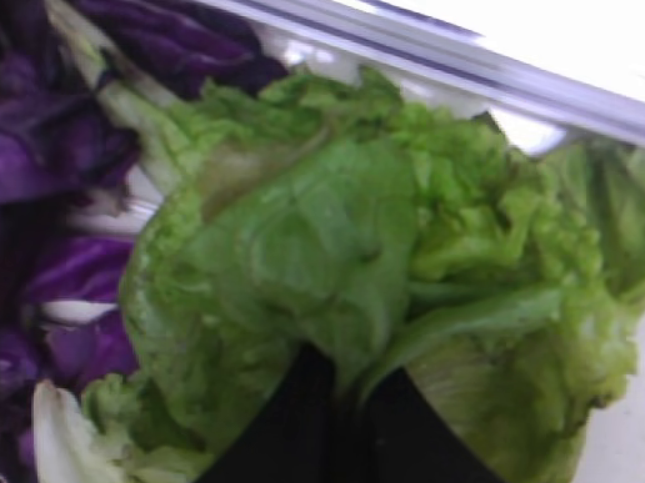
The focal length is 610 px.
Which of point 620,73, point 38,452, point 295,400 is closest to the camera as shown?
point 295,400

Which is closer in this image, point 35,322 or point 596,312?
point 596,312

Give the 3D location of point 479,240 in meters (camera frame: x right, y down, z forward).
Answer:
(0.025, 0.000, 0.097)

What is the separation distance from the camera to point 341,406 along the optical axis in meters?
0.10

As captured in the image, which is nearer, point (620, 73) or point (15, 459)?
point (620, 73)

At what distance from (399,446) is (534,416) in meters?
0.04

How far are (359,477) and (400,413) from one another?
0.061ft

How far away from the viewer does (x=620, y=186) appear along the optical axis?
0.10 meters

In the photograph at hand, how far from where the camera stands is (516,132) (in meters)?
0.12

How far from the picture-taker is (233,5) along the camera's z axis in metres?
0.11

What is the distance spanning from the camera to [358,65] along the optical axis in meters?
0.11

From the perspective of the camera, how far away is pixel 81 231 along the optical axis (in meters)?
0.13

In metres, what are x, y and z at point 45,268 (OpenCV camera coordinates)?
(-0.056, 0.005, 0.128)

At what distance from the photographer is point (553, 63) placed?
111 millimetres

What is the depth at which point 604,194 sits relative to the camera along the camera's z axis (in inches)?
4.25

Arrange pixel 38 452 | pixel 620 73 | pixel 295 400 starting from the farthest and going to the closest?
1. pixel 38 452
2. pixel 620 73
3. pixel 295 400

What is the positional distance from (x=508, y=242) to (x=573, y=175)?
24mm

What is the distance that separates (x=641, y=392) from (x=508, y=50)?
81 millimetres

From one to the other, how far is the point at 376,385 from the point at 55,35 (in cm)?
8.0

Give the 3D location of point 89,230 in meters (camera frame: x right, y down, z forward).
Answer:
(-0.049, -0.002, 0.131)

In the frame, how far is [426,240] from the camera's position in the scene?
0.10m

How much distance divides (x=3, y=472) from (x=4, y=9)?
9.7 centimetres

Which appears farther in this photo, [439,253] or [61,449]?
[61,449]
